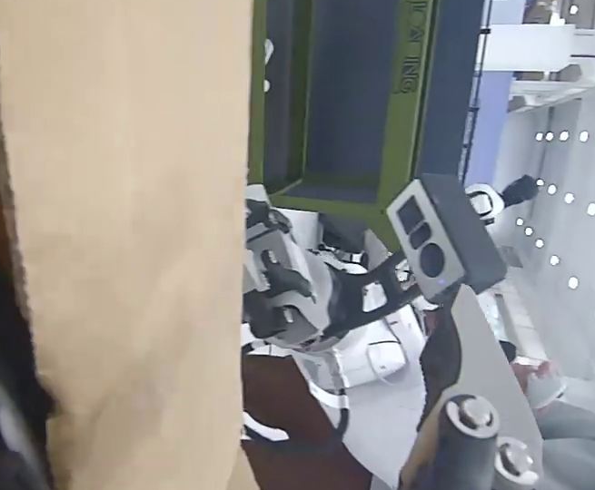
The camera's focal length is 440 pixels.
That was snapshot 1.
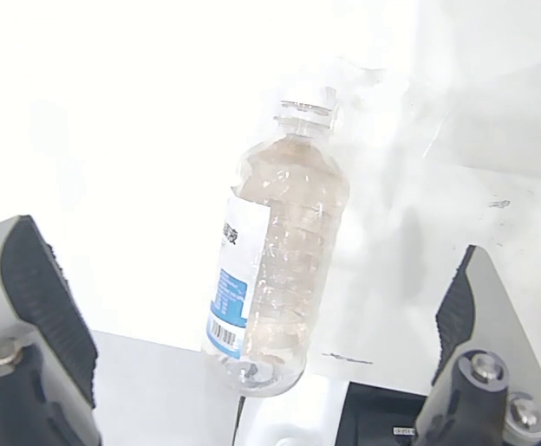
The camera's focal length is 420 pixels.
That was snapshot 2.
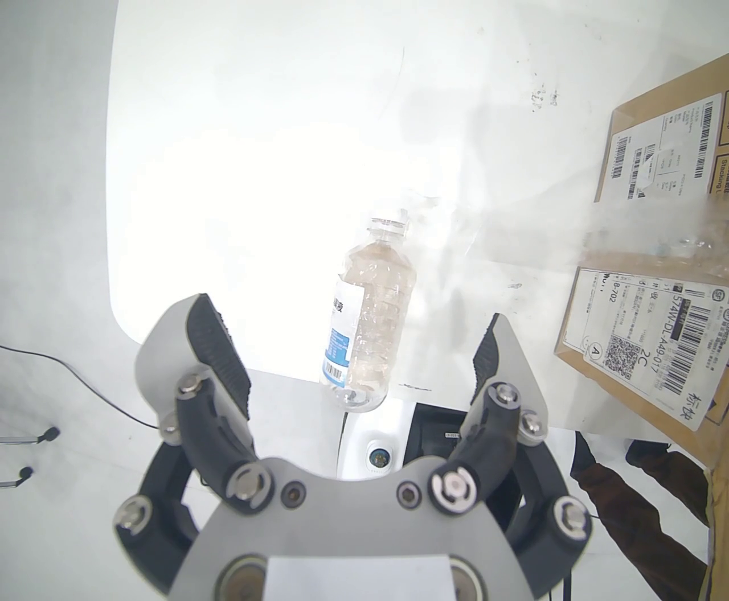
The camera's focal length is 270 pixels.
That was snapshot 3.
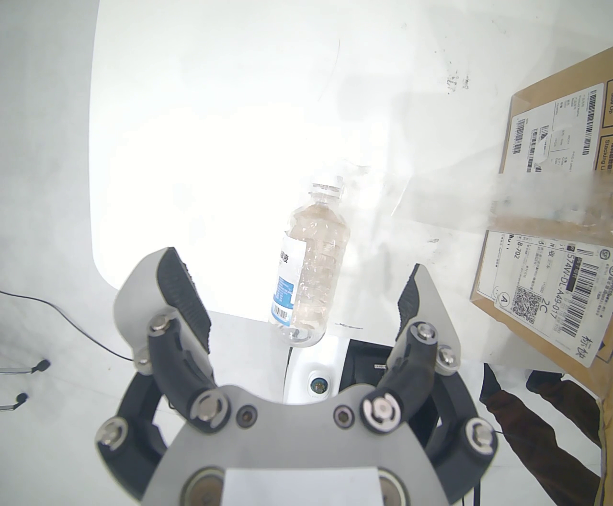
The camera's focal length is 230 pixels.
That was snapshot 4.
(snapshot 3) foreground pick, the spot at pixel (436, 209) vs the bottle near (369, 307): the bottle near (369, 307)
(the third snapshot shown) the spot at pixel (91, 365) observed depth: 41.1 in
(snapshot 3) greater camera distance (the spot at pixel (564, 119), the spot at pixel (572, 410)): the spot at pixel (572, 410)
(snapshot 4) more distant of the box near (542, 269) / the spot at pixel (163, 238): the spot at pixel (163, 238)
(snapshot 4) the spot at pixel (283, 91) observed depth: 9.4 in
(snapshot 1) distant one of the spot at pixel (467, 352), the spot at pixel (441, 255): the spot at pixel (441, 255)
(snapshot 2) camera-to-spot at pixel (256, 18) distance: 9.8 in
